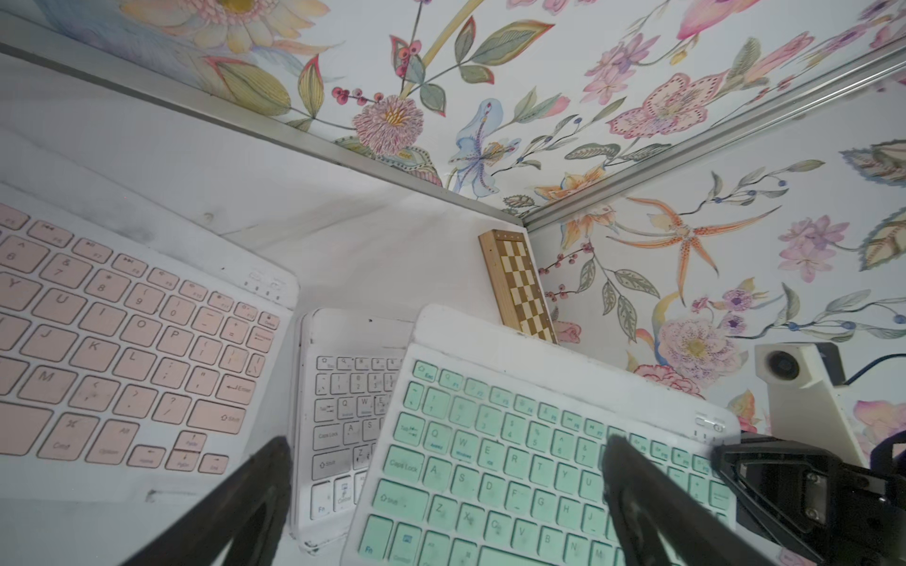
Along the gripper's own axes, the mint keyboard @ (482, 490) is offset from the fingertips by 17 millimetres right, 75 millimetres down and 35 millimetres forward.
